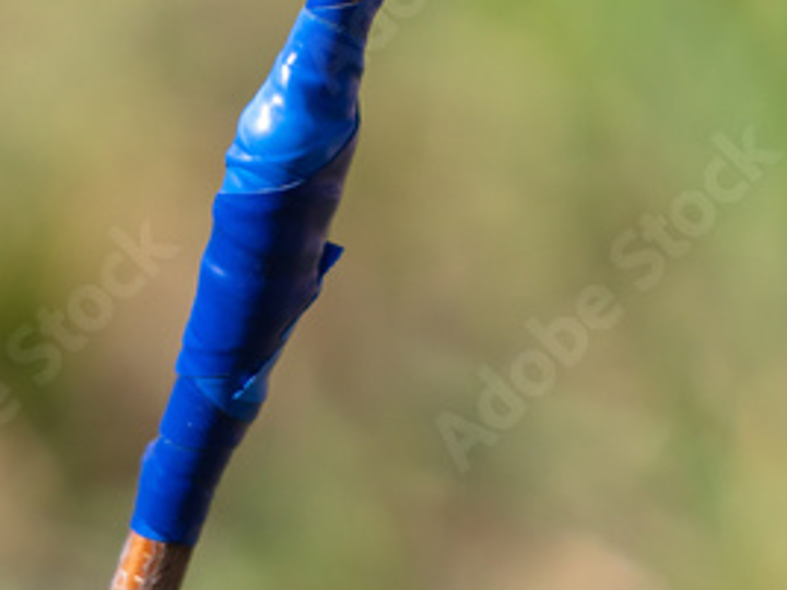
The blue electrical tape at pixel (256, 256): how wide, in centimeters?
I'd estimate 1.4 cm.

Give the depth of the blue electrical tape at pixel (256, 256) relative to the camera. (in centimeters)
The camera is 31.0 cm from the blue electrical tape at pixel (256, 256).

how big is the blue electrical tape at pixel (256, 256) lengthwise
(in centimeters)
Roughly 6.7 cm.

